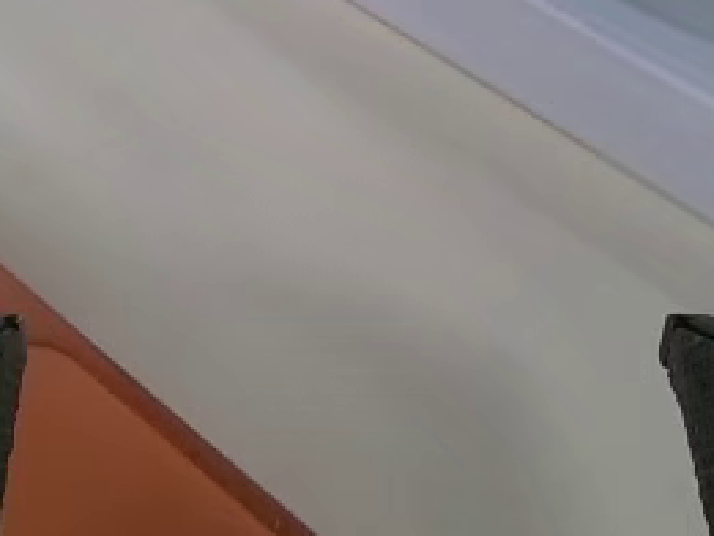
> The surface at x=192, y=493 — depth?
Approx. 12.8 cm
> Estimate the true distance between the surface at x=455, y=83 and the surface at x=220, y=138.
Approx. 4.8 cm
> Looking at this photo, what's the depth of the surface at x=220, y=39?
Approx. 19.6 cm
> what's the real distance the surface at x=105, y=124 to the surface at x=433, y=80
Approx. 6.2 cm
